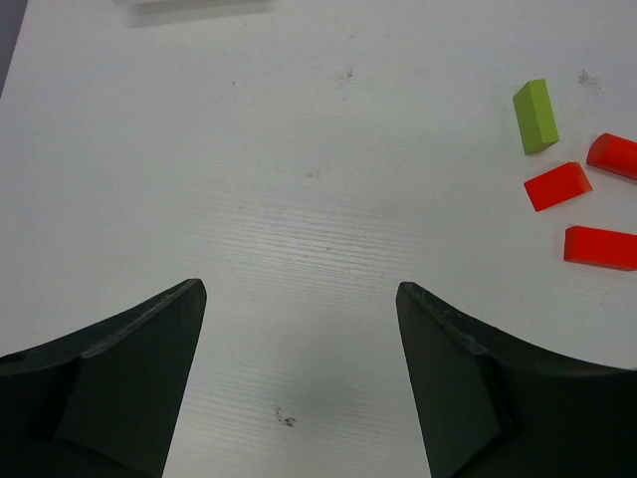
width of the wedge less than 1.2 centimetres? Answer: no
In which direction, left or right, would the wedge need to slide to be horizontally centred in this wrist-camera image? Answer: left
